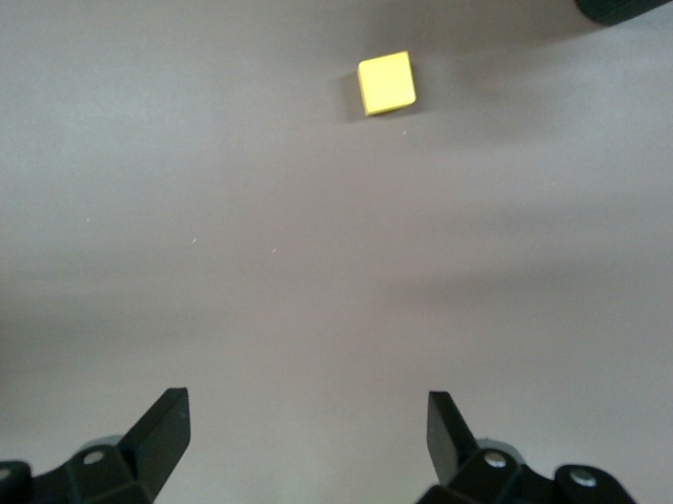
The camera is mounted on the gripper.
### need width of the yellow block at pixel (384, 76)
0.052 meters.

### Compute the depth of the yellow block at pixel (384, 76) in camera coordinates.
0.404 meters.

